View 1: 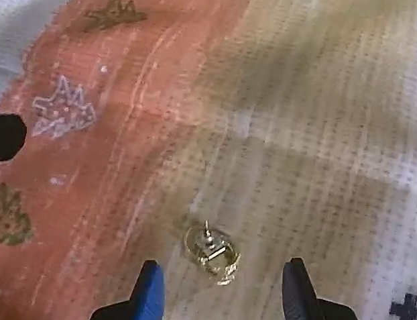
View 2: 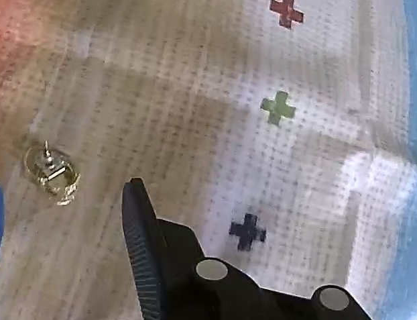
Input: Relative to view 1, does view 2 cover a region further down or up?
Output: down
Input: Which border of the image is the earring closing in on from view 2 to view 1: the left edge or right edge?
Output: right edge
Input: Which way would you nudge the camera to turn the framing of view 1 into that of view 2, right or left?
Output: right
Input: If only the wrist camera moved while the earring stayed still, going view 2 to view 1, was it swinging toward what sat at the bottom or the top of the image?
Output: the top
